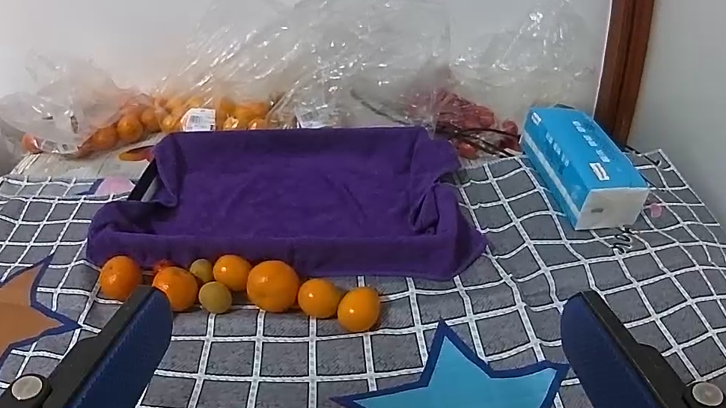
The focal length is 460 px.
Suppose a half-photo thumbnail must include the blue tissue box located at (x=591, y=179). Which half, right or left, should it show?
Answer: right
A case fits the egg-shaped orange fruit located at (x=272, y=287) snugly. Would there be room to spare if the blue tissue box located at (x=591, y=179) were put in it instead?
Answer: no
